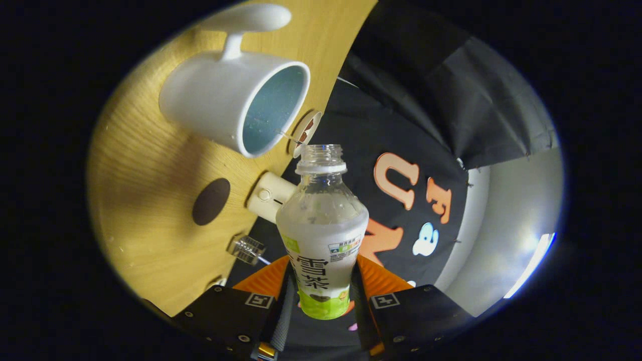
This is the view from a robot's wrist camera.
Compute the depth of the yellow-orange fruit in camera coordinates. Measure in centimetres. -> No yellow-orange fruit visible.
Tell me how far into the scene the bottle sits, measured from the camera. Measure in centimetres. -> About 7.9 centimetres.
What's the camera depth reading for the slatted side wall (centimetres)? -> No slatted side wall in view.
Is the gap between the camera and the point at <276, 199> smaller than 30 centimetres? -> No.
Locate a white cylinder and estimate the distance from the camera (centimetres). -> <269, 196>, 38.2 centimetres
